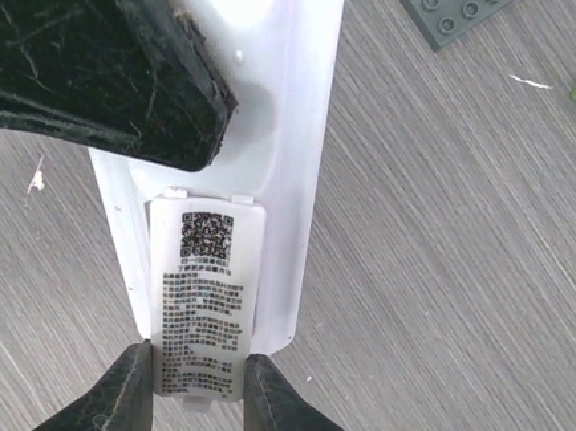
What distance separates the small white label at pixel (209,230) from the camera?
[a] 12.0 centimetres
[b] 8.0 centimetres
[a] 12.0 centimetres
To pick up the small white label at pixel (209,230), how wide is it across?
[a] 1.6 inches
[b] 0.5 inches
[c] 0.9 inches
[c] 0.9 inches
